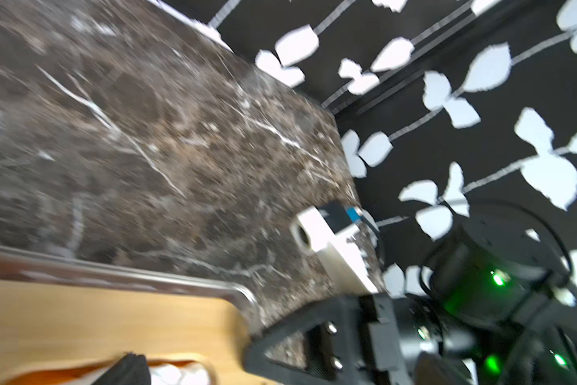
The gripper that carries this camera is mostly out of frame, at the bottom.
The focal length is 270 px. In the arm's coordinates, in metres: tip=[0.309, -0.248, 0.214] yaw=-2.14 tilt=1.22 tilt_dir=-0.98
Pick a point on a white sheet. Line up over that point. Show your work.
White sheet: pixel (175, 383)
Where the gripper would land: (94, 384)
Offset right in the image ≈ 0.012 m
Offset up in the image ≈ -0.002 m
Image right, in the arm's axes = (cos(yaw), sin(yaw)) = (cos(-2.14), sin(-2.14)) = (-0.539, -0.842)
Image up, in the arm's axes = (-sin(yaw), cos(yaw)) = (0.842, -0.539)
Move = offset right × image right + offset up × image up = 0.012 × (-0.539, -0.842) + (-0.002) × (0.842, -0.539) = (-0.008, -0.009) m
Target = tip + move = (0.309, -0.248) + (-0.008, -0.009) = (0.301, -0.257) m
Distance to move = √((-0.008)² + (-0.009)²) = 0.012 m
Lined up before moving (within 0.02 m)? 0.012 < 0.02, so yes
